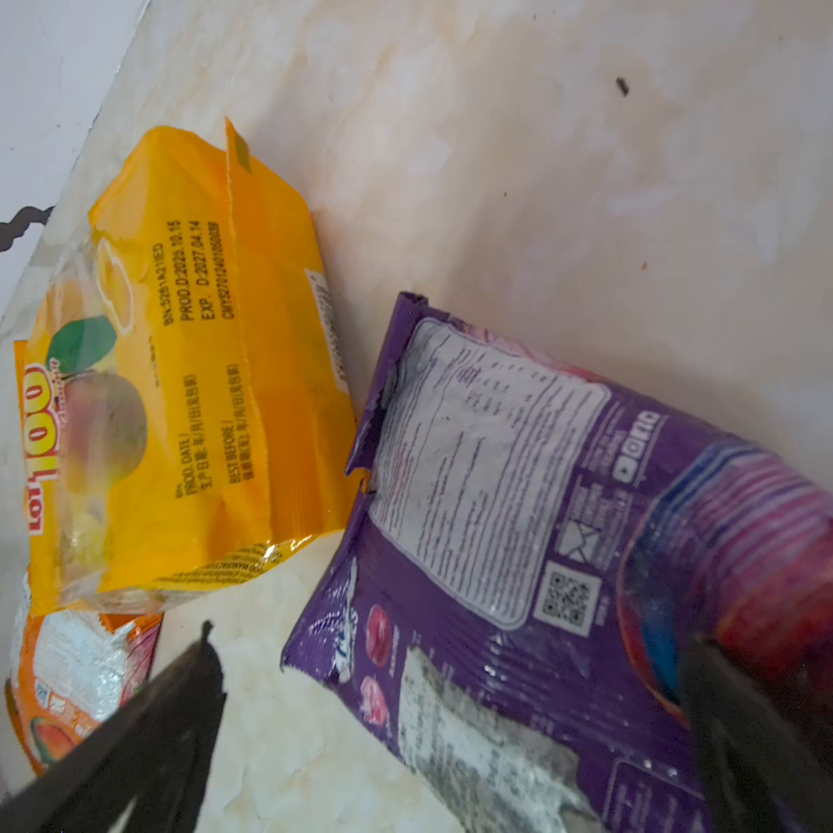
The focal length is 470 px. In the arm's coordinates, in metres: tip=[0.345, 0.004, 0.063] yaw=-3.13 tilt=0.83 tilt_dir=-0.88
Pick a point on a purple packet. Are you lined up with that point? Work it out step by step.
Purple packet: at (520, 504)
Spot straight below the gripper: (472, 643)
Error right in the picture ≈ 0.011 m
Error up in the picture ≈ 0.029 m
Picture right, in the arm's axes = (cos(yaw), sin(yaw)) = (cos(-3.13), sin(-3.13)) = (-1.000, -0.012)
Picture up, in the arm's axes = (-sin(yaw), cos(yaw)) = (0.012, -1.000)
Move = error right × picture right + error up × picture up = 0.011 × (-1.000, -0.012) + 0.029 × (0.012, -1.000) = (-0.011, -0.029) m
Goal = tip + move = (0.345, 0.004) + (-0.011, -0.029) = (0.334, -0.025) m
Length of the move = √((-0.011)² + (-0.029)²) = 0.031 m
Lined up (within 0.02 m)? 0.031 ≥ 0.02, so no
